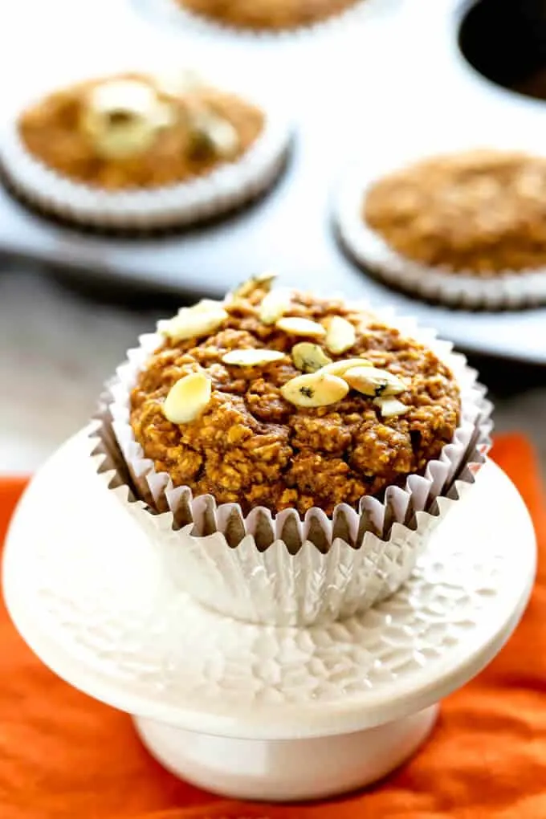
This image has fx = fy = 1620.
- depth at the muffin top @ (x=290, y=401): 11.9 inches
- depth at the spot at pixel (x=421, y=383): 12.1 inches
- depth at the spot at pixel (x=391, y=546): 12.0 inches
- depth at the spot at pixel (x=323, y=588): 12.1 inches
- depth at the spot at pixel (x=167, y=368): 12.3 inches
